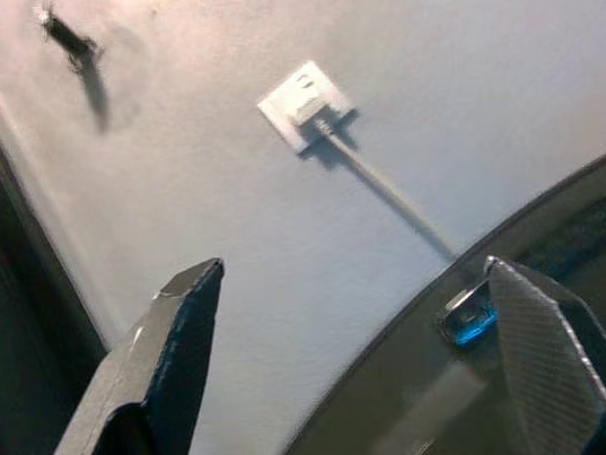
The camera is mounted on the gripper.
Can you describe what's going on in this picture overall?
The view is tilted, looking past two dark gripper fingers towards a pale surface. A white plate with a pale cord plugged into it is mounted there, and a dark peg sticks out near the upper left corner. At the lower right is a dark, glossy surface with a curved edge, where a small object shows a bright blue patch.
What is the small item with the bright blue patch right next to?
It is right next to the gripper finger on the right.
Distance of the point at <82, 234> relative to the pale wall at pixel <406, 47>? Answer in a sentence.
The distance of the pale wall at pixel <406, 47> from the point at <82, 234> is about 40 centimetres.
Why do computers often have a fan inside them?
The fan moves air through the computer to carry heat away from its parts.
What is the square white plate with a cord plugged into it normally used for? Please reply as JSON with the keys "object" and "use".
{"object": "wall outlet", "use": "connecting a plug and its cord to a supply in the wall"}
